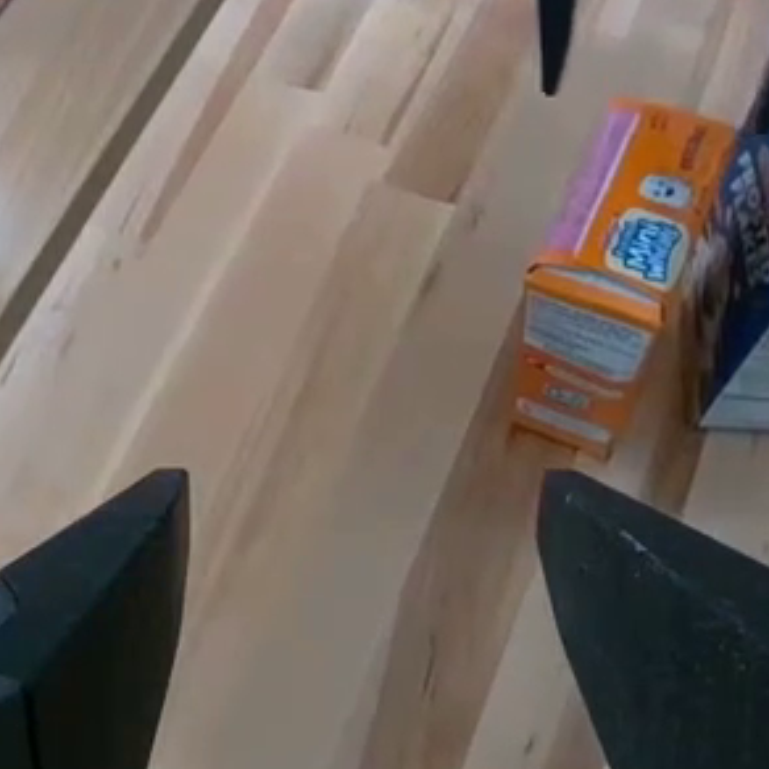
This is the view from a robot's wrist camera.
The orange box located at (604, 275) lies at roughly 238mm from the camera.
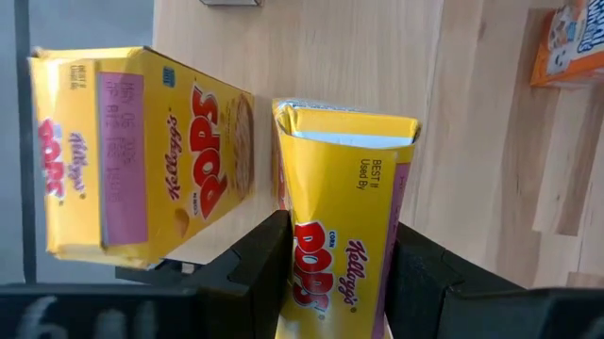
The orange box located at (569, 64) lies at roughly 258mm from the camera.
